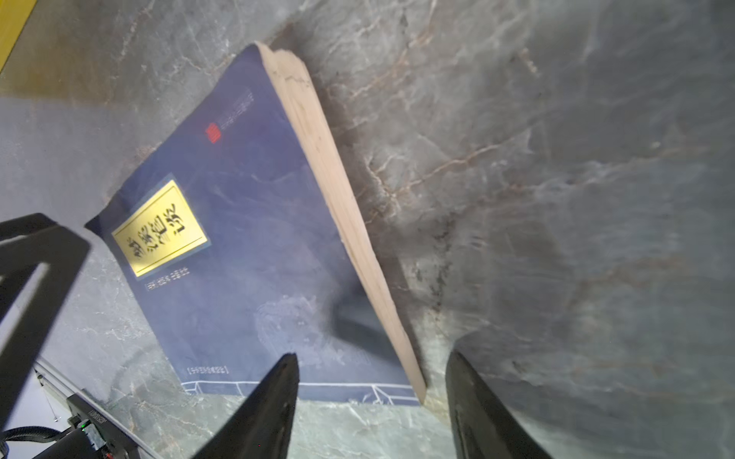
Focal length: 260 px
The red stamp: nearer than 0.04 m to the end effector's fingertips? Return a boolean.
False

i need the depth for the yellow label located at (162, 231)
Around 0.140 m

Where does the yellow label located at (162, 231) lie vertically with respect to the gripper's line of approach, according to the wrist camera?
Up 0.019 m

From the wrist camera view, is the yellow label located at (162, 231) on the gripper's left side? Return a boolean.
True

